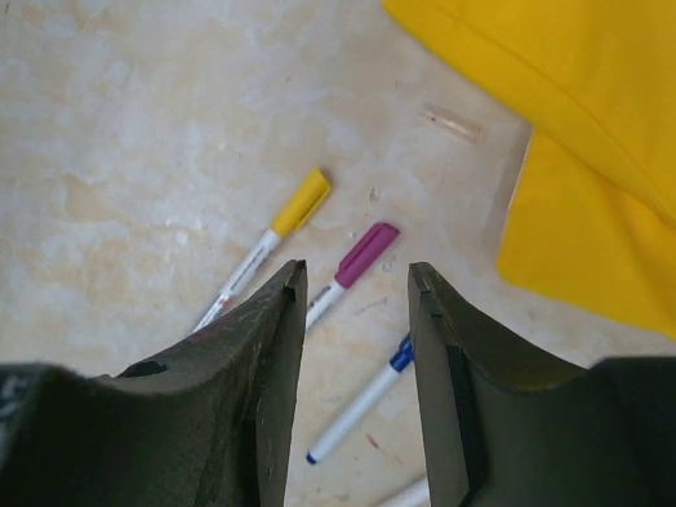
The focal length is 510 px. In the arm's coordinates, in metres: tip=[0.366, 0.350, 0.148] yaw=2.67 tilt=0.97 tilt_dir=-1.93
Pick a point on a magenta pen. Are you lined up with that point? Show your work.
Magenta pen: at (379, 236)
Where the gripper would land if it went straight down: (398, 259)
Error right in the image ≈ -0.009 m
Error up in the image ≈ 0.012 m
Image right, in the arm's axes = (cos(yaw), sin(yaw)) = (cos(2.67), sin(2.67)) = (-0.891, 0.454)
Image up, in the arm's axes = (-sin(yaw), cos(yaw)) = (-0.454, -0.891)
Move = error right × image right + error up × image up = -0.009 × (-0.891, 0.454) + 0.012 × (-0.454, -0.891) = (0.003, -0.015) m
Target = tip + move = (0.366, 0.350) + (0.003, -0.015) = (0.369, 0.335) m
Distance to move = √(0.003² + (-0.015)²) = 0.015 m
Lined up (within 0.02 m)? 0.015 < 0.02, so yes
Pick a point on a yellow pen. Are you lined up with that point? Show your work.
Yellow pen: at (314, 191)
Where the gripper would land if it went straight down: (398, 259)
Error right in the image ≈ -0.045 m
Error up in the image ≈ 0.037 m
Image right, in the arm's axes = (cos(yaw), sin(yaw)) = (cos(2.67), sin(2.67)) = (-0.891, 0.454)
Image up, in the arm's axes = (-sin(yaw), cos(yaw)) = (-0.454, -0.891)
Move = error right × image right + error up × image up = -0.045 × (-0.891, 0.454) + 0.037 × (-0.454, -0.891) = (0.023, -0.053) m
Target = tip + move = (0.366, 0.350) + (0.023, -0.053) = (0.389, 0.297) m
Distance to move = √(0.023² + (-0.053)²) = 0.058 m
Lined up (within 0.02 m)? 0.058 ≥ 0.02, so no
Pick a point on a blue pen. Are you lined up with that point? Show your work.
Blue pen: at (365, 400)
Where the gripper would land if it went straight down: (398, 259)
Error right in the image ≈ -0.016 m
Error up in the image ≈ -0.074 m
Image right, in the arm's axes = (cos(yaw), sin(yaw)) = (cos(2.67), sin(2.67)) = (-0.891, 0.454)
Image up, in the arm's axes = (-sin(yaw), cos(yaw)) = (-0.454, -0.891)
Move = error right × image right + error up × image up = -0.016 × (-0.891, 0.454) + (-0.074) × (-0.454, -0.891) = (0.048, 0.059) m
Target = tip + move = (0.366, 0.350) + (0.048, 0.059) = (0.414, 0.409) m
Distance to move = √(0.048² + 0.059²) = 0.076 m
Lined up (within 0.02 m)? 0.076 ≥ 0.02, so no
